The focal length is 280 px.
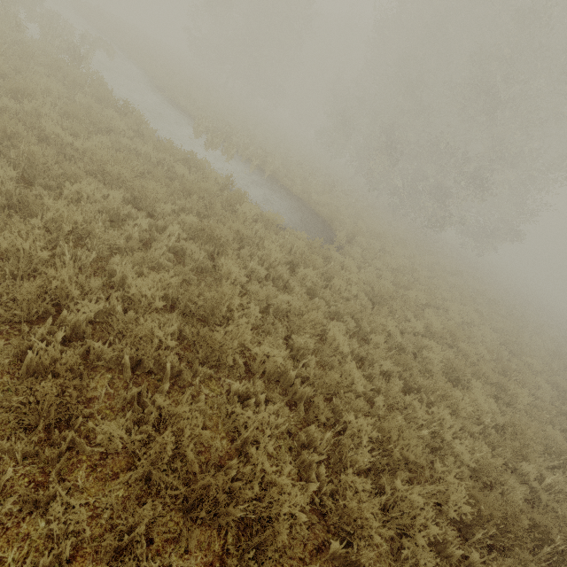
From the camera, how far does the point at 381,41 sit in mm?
23375

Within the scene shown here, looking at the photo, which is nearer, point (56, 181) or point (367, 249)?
point (56, 181)

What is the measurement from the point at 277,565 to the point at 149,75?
23866 mm

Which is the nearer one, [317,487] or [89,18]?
[317,487]

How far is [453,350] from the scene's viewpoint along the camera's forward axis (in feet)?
26.7

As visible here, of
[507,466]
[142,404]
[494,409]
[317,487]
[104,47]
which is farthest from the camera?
[104,47]

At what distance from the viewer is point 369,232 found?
15156 millimetres

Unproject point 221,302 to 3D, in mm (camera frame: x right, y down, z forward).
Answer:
(-1003, 306, 4555)

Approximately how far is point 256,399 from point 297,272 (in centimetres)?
400

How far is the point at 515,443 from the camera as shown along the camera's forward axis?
559cm

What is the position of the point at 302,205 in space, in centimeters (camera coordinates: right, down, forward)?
(90, -365, 1334)

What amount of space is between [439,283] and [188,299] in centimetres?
1235

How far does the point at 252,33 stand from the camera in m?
28.5

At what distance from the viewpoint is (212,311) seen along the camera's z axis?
459 cm

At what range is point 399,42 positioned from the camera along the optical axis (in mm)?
24219

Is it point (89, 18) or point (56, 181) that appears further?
point (89, 18)

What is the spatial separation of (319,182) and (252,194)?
7.59 metres

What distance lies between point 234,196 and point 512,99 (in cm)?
1823

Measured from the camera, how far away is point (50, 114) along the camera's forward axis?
6.23 metres

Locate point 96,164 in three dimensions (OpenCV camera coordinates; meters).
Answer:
(-3.86, -2.45, 5.84)

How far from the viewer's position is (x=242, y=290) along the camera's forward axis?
17.0 feet

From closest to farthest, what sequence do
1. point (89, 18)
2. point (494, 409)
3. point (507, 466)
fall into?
point (507, 466) < point (494, 409) < point (89, 18)
